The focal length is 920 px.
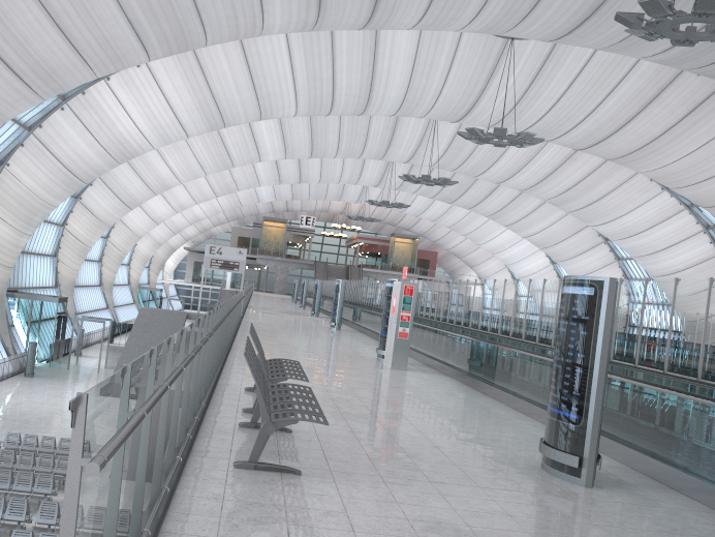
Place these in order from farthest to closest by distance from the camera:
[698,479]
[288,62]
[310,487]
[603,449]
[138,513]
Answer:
[288,62]
[603,449]
[698,479]
[310,487]
[138,513]

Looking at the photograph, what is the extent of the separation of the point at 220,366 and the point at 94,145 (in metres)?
35.8

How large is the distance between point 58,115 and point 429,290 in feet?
75.2

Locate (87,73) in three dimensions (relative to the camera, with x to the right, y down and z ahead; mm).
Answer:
(-9509, -6835, 31887)

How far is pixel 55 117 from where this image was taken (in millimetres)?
43938

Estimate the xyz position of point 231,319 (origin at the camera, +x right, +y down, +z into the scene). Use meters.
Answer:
(-2.76, 1.12, 20.03)

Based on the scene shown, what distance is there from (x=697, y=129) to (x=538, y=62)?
30.8ft

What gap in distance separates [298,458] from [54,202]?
146ft

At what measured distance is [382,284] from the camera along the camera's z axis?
4232 cm

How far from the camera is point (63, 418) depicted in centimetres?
3627

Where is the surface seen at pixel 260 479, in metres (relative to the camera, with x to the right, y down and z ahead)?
(-0.72, 1.58, 6.81)

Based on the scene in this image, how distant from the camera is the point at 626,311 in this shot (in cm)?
1445

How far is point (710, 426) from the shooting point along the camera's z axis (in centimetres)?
844

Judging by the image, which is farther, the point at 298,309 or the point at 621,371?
the point at 298,309

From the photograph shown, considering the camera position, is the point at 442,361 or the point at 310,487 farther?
the point at 442,361

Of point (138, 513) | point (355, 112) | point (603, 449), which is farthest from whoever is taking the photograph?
point (355, 112)

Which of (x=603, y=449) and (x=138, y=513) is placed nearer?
(x=138, y=513)

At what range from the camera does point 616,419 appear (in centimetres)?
1052

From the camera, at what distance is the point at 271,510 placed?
5.92 meters

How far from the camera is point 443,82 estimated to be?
47.3 meters

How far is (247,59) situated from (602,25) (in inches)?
711

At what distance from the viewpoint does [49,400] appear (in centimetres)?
4017

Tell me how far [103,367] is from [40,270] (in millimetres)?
12299
